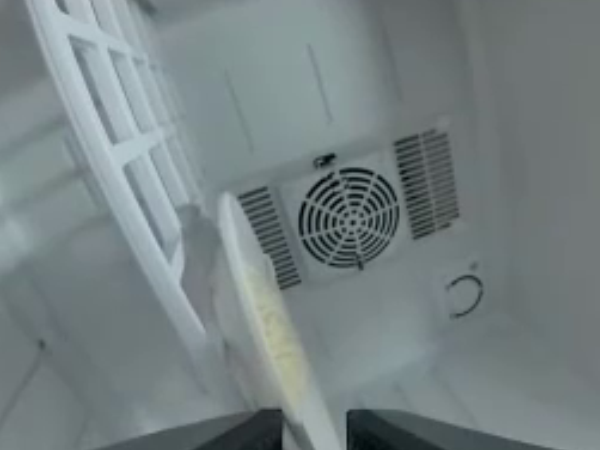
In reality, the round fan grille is 3.2 inches wide.
